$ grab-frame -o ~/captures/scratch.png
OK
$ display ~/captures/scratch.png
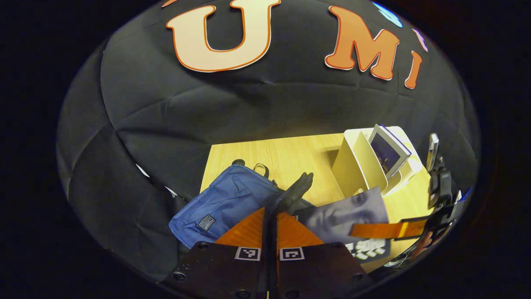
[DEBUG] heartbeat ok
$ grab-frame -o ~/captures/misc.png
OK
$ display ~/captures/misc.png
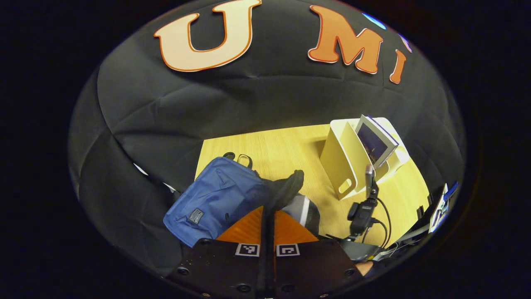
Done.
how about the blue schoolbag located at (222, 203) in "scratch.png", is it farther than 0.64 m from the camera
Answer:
no
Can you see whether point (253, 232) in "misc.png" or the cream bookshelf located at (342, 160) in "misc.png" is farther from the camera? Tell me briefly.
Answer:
It's the cream bookshelf located at (342, 160) in "misc.png".
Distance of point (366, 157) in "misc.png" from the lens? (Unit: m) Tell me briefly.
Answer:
Looks like 0.339 m.
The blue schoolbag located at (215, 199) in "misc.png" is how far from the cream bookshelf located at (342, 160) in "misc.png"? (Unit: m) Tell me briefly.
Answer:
They're about 0.376 m apart.
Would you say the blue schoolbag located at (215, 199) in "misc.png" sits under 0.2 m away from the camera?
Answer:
no
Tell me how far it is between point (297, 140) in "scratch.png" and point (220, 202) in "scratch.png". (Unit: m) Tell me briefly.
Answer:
I'd say 0.520 m.
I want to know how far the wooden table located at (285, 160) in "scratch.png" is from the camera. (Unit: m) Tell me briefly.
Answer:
Roughly 0.596 m from the viewpoint.
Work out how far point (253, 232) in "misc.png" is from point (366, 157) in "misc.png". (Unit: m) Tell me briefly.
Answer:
roughly 0.426 m
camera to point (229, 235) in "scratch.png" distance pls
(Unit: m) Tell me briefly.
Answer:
Maybe 0.085 m.
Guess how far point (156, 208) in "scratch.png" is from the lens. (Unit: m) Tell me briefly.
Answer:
Roughly 0.472 m from the viewpoint.
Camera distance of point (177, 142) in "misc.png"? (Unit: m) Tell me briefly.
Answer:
Roughly 0.525 m.
